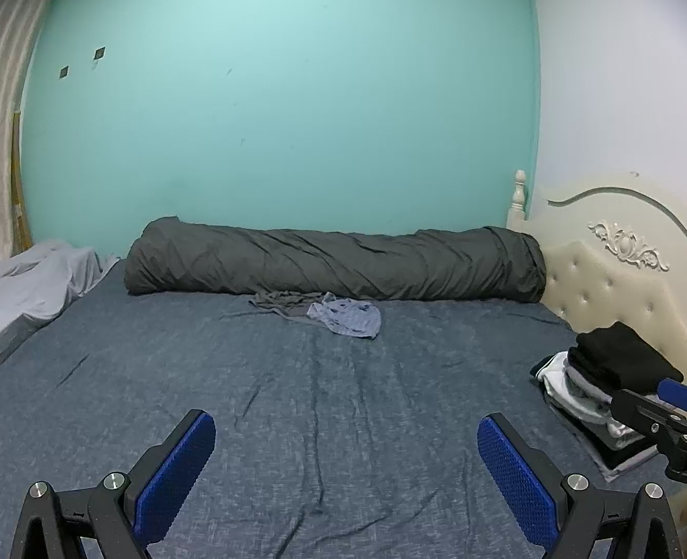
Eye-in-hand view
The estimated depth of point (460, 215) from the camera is 1.44 m.
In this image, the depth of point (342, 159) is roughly 1.33 m.
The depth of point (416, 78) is 1.23 m.
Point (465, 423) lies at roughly 0.62 m from the camera.
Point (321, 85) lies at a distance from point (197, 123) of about 0.57 m.
